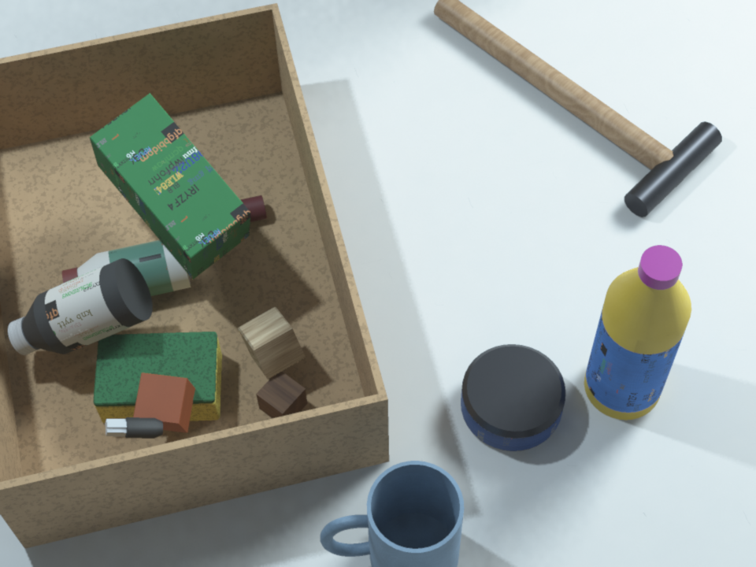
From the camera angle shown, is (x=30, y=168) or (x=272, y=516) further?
(x=30, y=168)

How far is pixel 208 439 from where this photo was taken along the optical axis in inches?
39.76

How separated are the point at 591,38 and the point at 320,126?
0.28m

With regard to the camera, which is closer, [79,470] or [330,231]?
[79,470]

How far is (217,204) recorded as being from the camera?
1110 millimetres

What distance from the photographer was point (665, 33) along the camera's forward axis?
1.35 metres

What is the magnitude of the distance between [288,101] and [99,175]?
0.618 feet

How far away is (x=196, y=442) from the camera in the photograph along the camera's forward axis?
100.8 centimetres

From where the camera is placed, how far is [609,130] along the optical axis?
126.7 cm

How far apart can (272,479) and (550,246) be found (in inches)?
13.06

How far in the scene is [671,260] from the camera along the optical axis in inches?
38.83

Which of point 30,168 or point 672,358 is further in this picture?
point 30,168

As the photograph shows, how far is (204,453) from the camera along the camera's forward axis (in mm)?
1026

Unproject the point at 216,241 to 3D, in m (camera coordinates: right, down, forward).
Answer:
(-0.131, -0.034, 1.114)

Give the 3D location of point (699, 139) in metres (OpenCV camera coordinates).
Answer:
(0.293, -0.131, 1.252)

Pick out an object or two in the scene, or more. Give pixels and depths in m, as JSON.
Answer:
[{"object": "block", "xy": [165, 400], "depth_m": 1.076}, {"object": "plug", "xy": [135, 428], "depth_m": 1.054}]

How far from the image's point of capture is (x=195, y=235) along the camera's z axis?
110.2 centimetres

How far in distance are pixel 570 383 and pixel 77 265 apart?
17.56 inches
